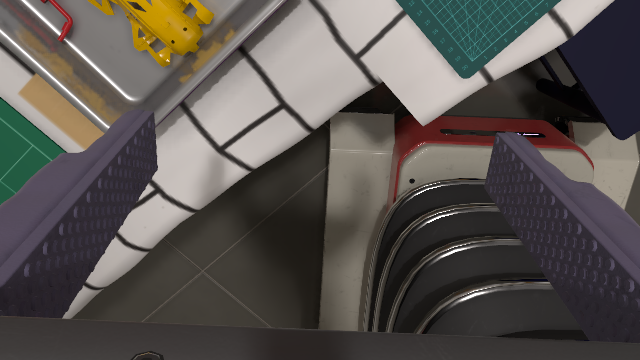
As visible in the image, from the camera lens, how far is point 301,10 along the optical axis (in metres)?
0.43

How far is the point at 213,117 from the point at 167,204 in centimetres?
9.7

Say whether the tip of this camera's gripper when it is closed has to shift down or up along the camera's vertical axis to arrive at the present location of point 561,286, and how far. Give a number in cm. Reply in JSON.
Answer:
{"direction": "down", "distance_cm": 4.1}

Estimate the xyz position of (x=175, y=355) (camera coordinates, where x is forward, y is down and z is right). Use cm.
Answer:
(7.2, 2.4, -1.9)

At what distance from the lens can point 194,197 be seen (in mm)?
494

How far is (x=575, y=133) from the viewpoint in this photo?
0.88 metres

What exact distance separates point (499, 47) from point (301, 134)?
0.18 meters

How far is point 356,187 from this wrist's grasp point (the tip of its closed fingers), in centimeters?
66.9

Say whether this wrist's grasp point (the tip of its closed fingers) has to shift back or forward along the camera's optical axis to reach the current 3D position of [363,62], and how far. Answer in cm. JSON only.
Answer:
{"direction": "forward", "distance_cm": 23.6}

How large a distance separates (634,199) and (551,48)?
773mm

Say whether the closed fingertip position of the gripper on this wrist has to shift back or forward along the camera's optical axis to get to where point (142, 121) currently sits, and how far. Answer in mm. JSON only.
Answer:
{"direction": "back", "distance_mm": 20}

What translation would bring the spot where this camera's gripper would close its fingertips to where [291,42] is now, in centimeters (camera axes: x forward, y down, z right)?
(22.8, -10.0, -2.5)

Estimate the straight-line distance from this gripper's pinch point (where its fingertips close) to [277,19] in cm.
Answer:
25.2

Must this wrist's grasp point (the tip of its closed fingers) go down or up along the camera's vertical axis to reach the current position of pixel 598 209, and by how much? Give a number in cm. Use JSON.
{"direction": "down", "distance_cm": 1.9}

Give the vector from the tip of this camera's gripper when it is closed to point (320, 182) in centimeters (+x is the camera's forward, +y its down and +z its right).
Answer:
(83.2, 1.6, -0.1)

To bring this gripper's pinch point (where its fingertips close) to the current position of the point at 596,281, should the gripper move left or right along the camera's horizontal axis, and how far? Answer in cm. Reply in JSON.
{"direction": "right", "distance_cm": 6.6}

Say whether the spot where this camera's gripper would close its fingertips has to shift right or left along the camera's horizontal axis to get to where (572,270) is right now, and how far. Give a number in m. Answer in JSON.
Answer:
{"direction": "right", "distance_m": 0.065}

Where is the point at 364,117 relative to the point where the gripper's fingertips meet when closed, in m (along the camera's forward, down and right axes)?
(0.658, -0.089, 0.070)

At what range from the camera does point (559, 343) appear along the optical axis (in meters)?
0.08

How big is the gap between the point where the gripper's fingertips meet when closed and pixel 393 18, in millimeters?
258
